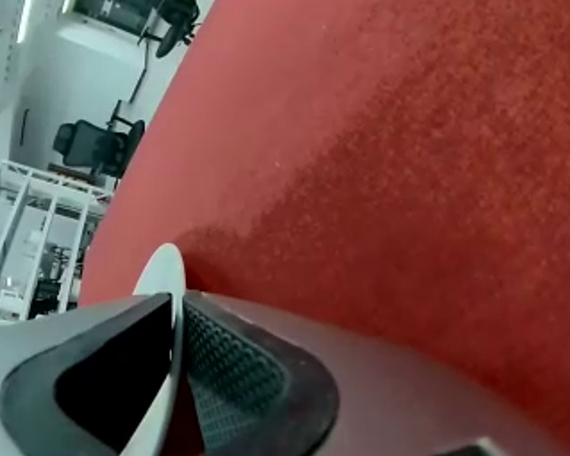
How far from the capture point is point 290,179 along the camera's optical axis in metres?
0.098

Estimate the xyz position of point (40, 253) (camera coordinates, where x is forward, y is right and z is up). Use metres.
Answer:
(2.072, -2.444, -0.409)

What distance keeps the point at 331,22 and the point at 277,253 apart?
0.089 m

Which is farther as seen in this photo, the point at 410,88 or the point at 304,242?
the point at 304,242

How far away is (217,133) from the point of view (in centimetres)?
14.6

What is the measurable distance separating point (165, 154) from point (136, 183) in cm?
8.3

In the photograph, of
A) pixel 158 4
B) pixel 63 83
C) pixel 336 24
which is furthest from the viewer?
pixel 63 83

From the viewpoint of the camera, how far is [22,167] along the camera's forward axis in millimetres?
2144

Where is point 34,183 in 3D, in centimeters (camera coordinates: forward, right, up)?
(236.8, -304.9, 42.0)

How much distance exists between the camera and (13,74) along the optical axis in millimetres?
2260

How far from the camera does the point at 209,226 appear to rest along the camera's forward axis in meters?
0.133

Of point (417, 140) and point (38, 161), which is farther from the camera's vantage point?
point (38, 161)

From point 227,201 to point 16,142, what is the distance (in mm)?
5208

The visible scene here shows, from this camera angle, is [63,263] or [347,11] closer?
[347,11]

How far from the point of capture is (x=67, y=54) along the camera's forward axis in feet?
8.634

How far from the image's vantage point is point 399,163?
0.070 m

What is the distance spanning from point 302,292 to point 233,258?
1.56 inches

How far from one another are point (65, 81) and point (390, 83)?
4905mm

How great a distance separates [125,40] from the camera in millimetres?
3242

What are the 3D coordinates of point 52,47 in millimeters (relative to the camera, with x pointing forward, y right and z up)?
(2433, -3364, 2706)

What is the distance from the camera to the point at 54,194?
2566 millimetres

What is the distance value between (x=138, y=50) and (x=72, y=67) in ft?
3.907

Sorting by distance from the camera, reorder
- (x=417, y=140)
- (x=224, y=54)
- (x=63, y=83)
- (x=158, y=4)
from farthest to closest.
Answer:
(x=63, y=83) → (x=158, y=4) → (x=224, y=54) → (x=417, y=140)
